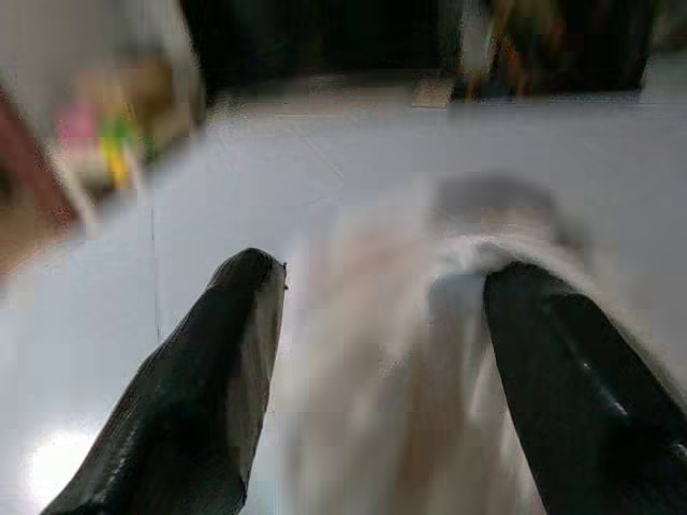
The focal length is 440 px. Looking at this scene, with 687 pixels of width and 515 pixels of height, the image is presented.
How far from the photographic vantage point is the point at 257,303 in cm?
7.8

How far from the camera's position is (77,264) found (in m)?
0.41

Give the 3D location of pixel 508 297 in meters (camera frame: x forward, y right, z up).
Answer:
(0.088, 0.033, -0.009)

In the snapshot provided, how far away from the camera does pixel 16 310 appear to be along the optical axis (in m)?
0.36

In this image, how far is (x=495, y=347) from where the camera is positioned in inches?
3.76

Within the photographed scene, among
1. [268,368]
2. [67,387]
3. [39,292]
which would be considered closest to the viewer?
[268,368]

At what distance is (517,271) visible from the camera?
0.09 metres

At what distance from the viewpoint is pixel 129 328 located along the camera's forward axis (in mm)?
330

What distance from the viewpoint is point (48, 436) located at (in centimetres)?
26.4

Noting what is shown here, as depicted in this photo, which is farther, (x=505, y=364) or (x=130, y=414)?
(x=505, y=364)

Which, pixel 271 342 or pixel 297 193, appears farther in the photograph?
pixel 297 193

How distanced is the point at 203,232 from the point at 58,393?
0.18 metres

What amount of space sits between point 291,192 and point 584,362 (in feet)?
1.37

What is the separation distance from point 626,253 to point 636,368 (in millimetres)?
299

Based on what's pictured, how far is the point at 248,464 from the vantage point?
7.4 cm

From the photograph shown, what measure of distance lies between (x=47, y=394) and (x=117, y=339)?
0.05 m

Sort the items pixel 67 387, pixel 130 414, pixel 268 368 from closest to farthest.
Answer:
pixel 130 414, pixel 268 368, pixel 67 387

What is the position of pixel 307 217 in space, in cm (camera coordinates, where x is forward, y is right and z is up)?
(41.9, -3.3, 3.3)

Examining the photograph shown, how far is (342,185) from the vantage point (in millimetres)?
460

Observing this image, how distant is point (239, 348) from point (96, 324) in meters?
0.33

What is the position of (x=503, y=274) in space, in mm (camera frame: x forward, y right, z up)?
(93, 34, -5)

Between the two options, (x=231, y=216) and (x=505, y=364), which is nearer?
(x=505, y=364)

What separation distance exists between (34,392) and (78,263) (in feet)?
0.49
